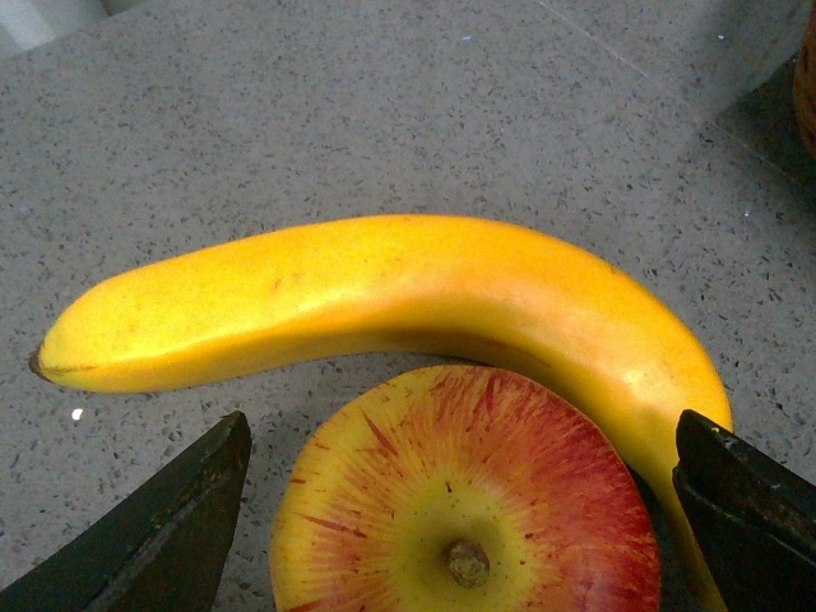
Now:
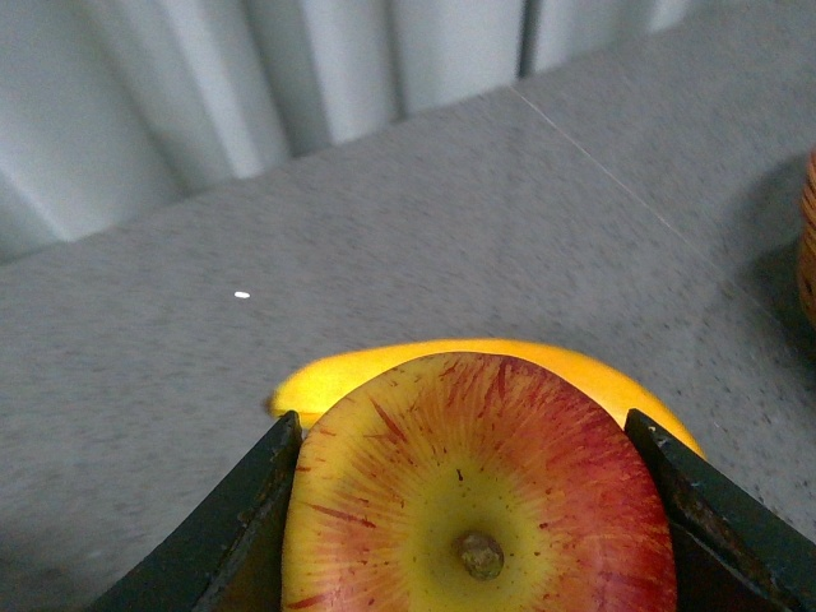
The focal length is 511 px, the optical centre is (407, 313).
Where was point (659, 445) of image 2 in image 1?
on the gripper
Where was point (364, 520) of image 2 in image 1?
moved
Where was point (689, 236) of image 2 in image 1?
[648, 68]
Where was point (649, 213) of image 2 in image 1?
[594, 45]
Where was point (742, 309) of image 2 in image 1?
[727, 154]
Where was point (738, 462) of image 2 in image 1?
[745, 359]
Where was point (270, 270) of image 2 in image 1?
[67, 170]
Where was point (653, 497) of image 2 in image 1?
on the gripper
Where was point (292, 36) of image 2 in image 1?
out of view
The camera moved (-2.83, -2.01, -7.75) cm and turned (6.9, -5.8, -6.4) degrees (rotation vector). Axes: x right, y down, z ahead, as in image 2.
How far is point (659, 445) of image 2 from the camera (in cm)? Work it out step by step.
Same point in image 1: it moves with the camera, so can't triangulate
Depth by eye ≈ 8.4 cm
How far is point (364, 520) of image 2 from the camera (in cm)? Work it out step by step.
Same point in image 1: it moved, so can't triangulate
Depth by eye ≈ 7.3 cm
